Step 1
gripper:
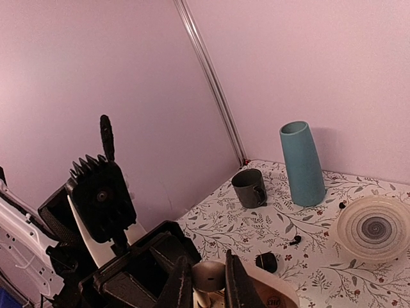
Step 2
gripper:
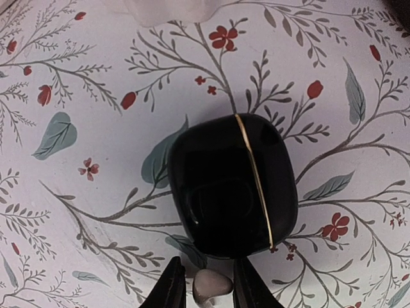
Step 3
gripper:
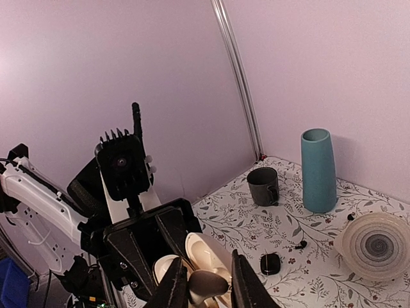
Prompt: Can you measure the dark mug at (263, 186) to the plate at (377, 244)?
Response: around 33.5 cm

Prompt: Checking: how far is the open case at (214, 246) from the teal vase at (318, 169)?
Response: around 43.4 cm

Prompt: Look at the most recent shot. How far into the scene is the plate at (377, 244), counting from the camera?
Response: around 35.3 cm

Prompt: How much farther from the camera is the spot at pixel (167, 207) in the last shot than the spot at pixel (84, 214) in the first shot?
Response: 8.2 cm

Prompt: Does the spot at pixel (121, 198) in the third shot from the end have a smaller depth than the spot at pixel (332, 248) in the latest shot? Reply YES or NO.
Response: YES

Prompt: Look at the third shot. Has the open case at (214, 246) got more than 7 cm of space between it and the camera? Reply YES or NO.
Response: YES

